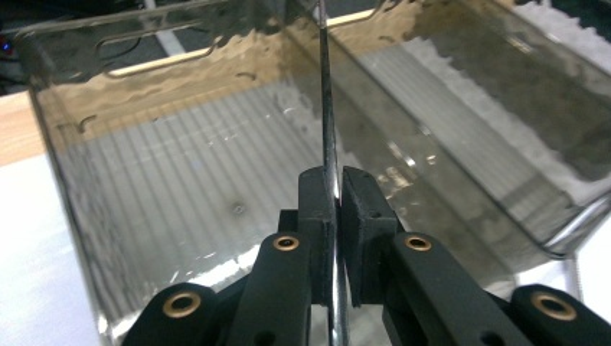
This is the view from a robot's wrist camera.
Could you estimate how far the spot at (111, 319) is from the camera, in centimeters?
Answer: About 12.0 cm.
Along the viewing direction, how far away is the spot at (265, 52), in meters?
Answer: 0.277 m, roughly.
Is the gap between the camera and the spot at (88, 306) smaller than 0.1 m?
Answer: no
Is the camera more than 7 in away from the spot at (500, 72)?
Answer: yes
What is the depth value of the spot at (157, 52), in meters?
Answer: Depth: 0.238 m.
